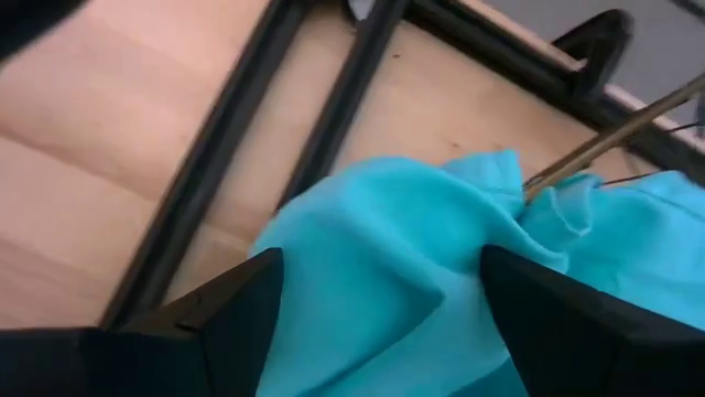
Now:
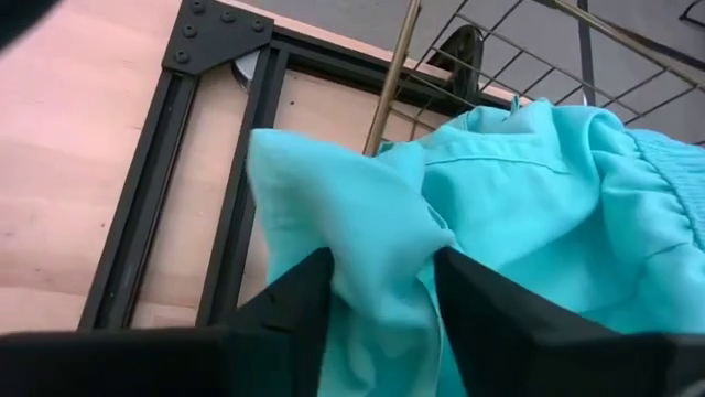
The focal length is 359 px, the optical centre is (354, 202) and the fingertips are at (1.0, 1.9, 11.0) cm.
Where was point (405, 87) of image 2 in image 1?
[521, 66]
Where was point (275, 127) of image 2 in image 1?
[374, 78]
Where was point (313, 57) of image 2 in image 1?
[432, 10]
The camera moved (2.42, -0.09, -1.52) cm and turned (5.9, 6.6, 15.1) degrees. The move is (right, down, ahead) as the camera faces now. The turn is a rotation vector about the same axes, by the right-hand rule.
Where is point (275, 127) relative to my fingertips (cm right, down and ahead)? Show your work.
Same point in image 1: (374, 78)
Lens distortion: small
Corrected for the turn = (374, 78) rotated by (-5.9, -6.6, -15.1) degrees = (306, 122)
Parallax in x = 306 - 275 = 31 px
Pixels from centre = 306 - 354 = -48 px
Depth = (focal length · move right - pixels from centre · move ahead) / parallax = (359 · 2.42 - (-48) · (-1.52)) / 31 = (868.78 - 72.96) / 31 = 795.82 / 31 = 25.7 cm
Right of the camera = (x - centre x) · depth / focal length = (275 - 354) · 25.7 / 359 = -5.7 cm
Down from the camera = (y - centre y) · depth / focal length = (127 - 202) · 25.7 / 359 = -5.4 cm
Offset = (right, down, depth) - fingertips = (-5.7, -5.4, 25.7) - (1.0, 1.9, 11.0) = (-6.7, -7.3, 14.7) cm
Would closing now pinch that exact spot? no
